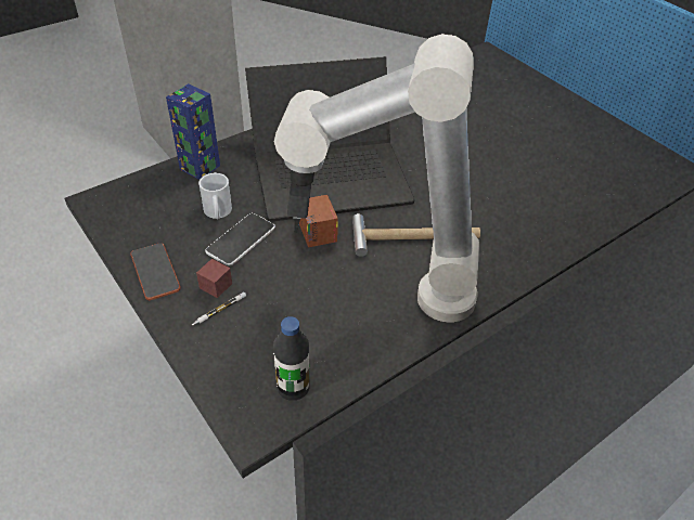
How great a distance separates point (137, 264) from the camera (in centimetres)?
139.5

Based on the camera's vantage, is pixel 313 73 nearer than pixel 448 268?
No

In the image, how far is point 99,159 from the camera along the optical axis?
2649mm

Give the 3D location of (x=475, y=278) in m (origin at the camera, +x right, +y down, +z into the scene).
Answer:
(0.243, 0.036, 1.230)

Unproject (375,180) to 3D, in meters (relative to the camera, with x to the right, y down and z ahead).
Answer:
(0.071, -0.197, 1.611)

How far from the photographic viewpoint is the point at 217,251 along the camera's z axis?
56.28 inches

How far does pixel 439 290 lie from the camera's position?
1272 millimetres

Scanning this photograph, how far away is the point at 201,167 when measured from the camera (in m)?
1.587

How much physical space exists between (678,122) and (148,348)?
164.5cm

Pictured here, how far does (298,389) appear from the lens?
1.165m

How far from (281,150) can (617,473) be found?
1327 mm

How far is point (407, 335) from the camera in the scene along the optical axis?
1298mm

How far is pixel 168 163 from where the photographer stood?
5.415 ft

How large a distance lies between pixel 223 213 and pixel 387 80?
63.1 centimetres

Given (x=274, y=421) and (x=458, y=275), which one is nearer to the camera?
(x=274, y=421)

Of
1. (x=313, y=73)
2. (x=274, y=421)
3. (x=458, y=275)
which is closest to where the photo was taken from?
(x=274, y=421)

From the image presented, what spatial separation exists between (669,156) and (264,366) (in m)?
1.233

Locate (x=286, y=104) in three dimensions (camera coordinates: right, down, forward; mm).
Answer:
(-151, -390, 1635)

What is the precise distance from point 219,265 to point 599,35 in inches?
48.54

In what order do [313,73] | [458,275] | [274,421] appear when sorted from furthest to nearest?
[313,73]
[458,275]
[274,421]

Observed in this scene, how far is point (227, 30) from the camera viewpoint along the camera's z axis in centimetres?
235.5

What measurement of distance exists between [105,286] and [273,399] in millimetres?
1215
